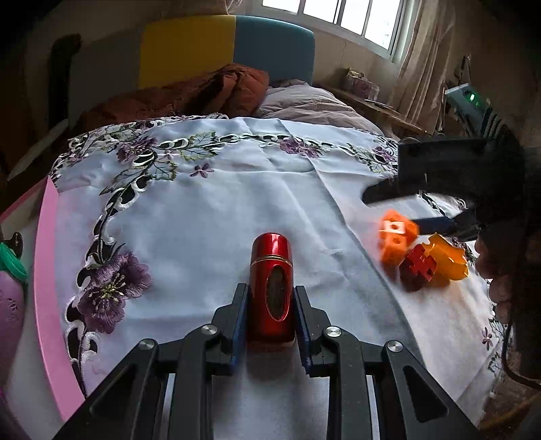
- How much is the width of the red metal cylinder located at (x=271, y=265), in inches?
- Probably around 0.9 inches.
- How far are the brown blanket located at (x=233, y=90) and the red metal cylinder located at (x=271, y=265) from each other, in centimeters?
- About 56.2 centimeters, straight-line.
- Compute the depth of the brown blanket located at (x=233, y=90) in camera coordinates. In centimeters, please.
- The brown blanket located at (x=233, y=90) sits about 47.2 centimeters away.
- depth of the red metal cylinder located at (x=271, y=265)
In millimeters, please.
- The depth is 117 millimeters.
